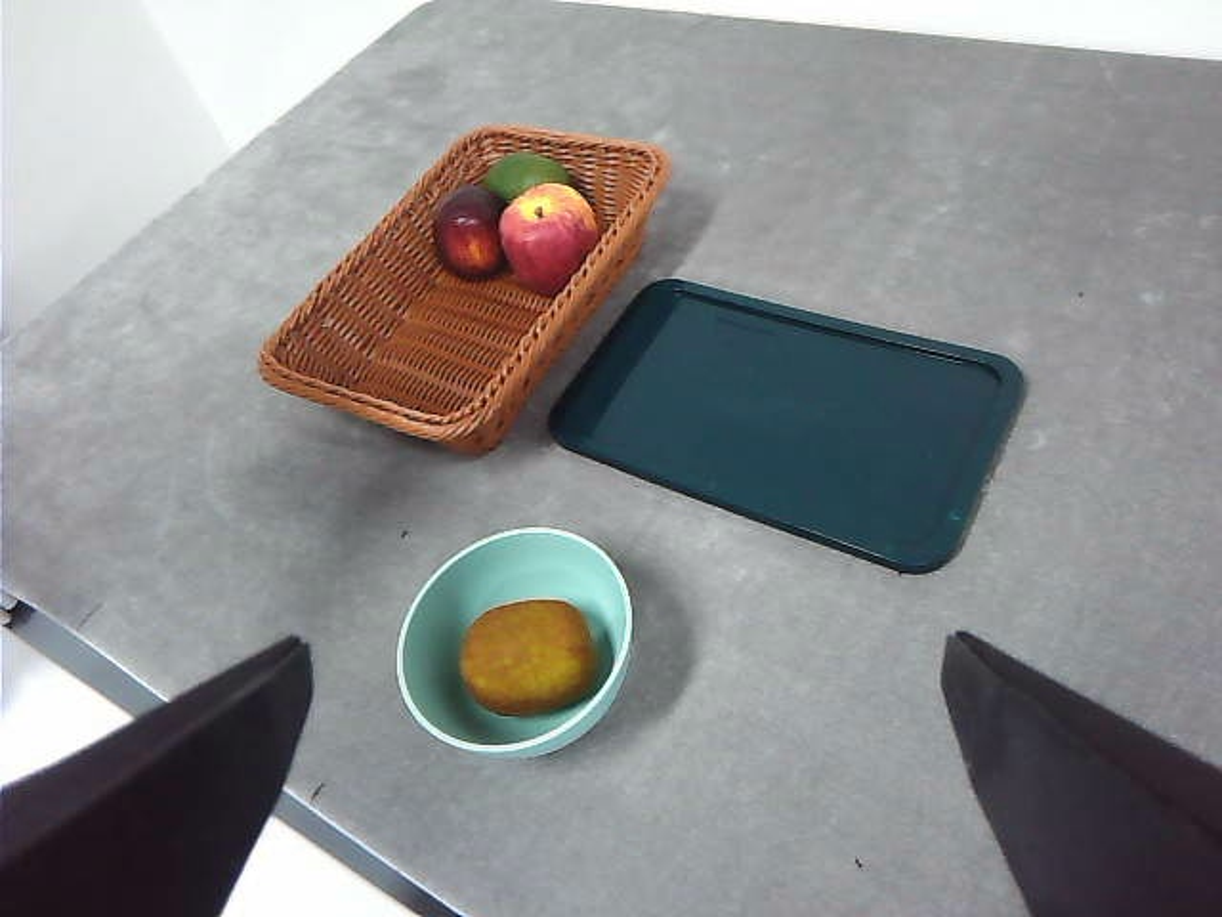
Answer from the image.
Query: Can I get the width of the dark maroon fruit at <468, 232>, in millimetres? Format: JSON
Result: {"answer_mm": 47}
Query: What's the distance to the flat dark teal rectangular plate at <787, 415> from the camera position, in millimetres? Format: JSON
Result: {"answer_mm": 540}
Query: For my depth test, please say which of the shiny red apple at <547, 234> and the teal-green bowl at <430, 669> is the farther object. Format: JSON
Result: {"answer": "shiny red apple"}
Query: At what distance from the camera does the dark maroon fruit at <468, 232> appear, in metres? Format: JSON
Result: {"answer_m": 0.628}
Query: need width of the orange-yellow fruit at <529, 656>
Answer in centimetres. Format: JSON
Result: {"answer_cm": 6.9}
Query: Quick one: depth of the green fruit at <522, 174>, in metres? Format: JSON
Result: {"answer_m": 0.647}
